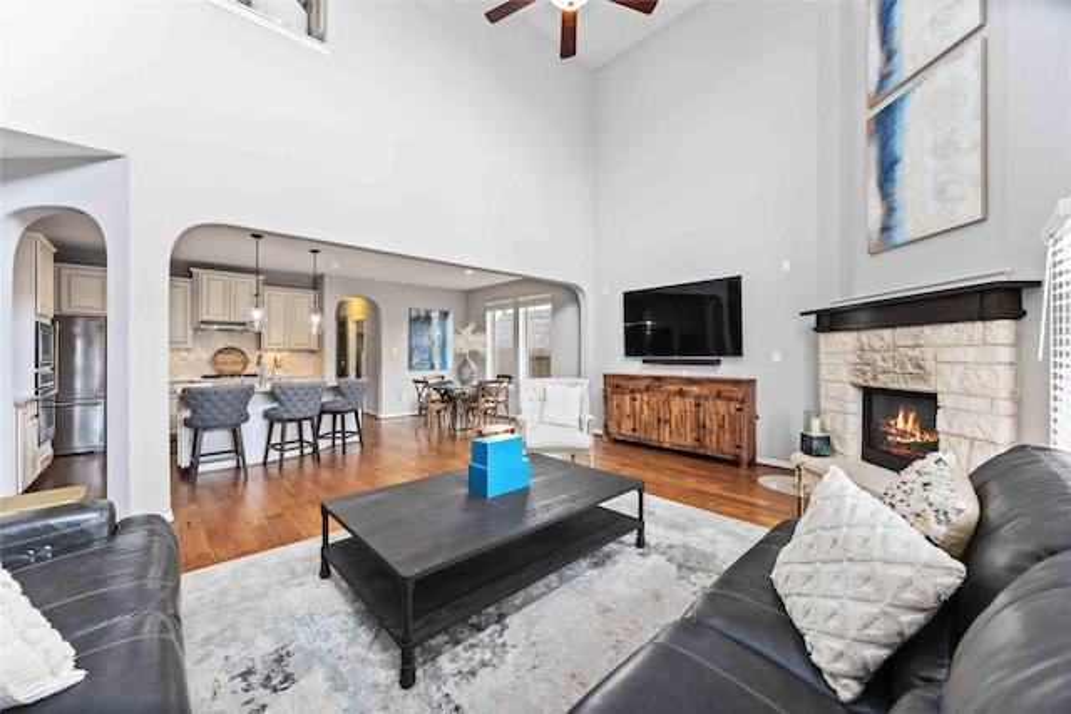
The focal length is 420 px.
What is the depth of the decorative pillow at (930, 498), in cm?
118.4
